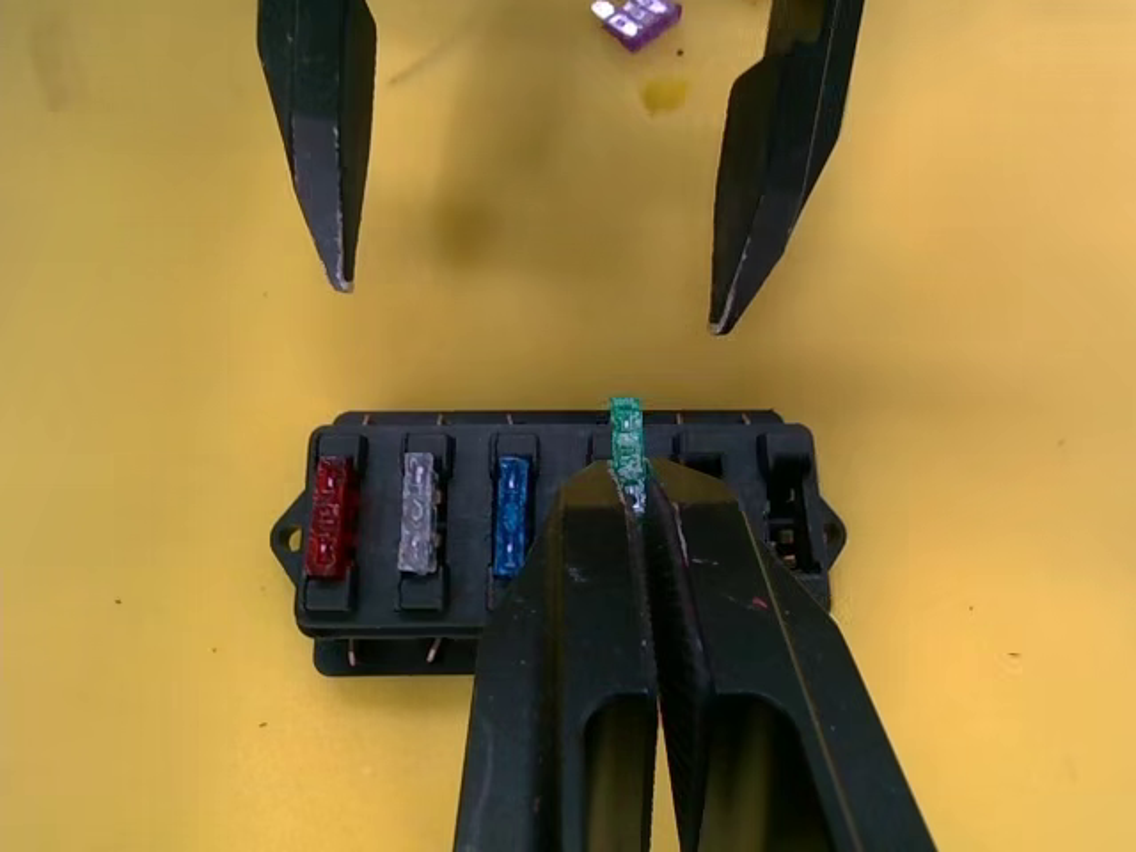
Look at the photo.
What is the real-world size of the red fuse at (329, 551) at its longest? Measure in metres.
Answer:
About 0.020 metres, I think.
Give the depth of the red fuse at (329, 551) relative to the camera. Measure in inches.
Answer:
Depth: 4.4 inches.
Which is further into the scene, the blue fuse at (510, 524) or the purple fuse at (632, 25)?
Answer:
The purple fuse is the more distant one.
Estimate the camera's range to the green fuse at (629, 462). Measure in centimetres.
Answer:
Estimated at 9.6 centimetres.
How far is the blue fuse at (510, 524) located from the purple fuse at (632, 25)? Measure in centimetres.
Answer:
I get 14.1 centimetres.
